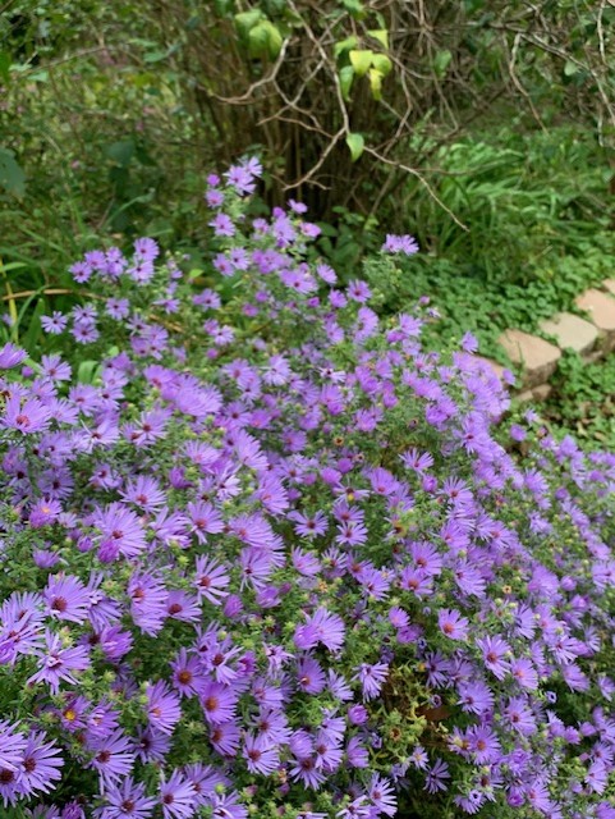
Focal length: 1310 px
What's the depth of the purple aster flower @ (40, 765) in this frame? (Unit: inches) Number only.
28.6
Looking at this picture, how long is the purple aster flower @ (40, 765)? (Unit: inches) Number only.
1.3
